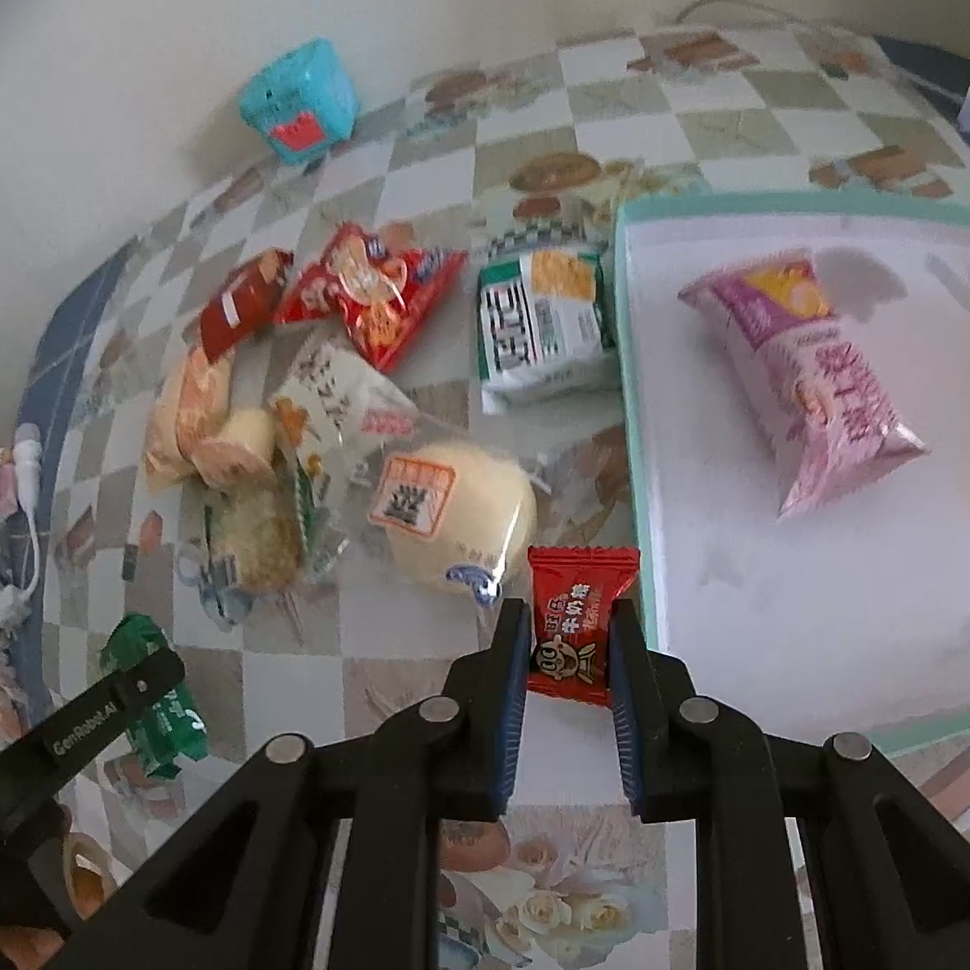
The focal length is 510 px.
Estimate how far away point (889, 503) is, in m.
0.17
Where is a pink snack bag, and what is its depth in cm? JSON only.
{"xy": [815, 387], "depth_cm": 15.2}
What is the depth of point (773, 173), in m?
0.23
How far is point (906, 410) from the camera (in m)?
0.18
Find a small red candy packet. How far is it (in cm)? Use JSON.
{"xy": [576, 617], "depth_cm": 11.5}
